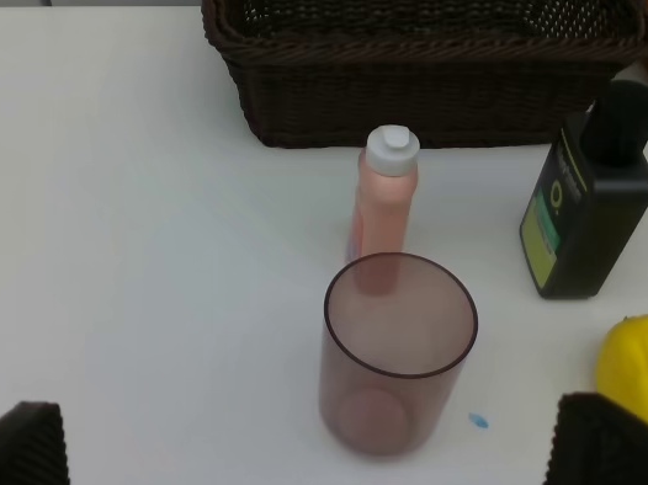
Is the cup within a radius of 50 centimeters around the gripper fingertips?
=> yes
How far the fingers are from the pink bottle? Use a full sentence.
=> Distance from the claw tips to the pink bottle is estimated at 28.7 centimeters.
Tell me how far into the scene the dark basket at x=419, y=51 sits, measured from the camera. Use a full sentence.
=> The dark basket has a depth from the camera of 47.5 centimeters.
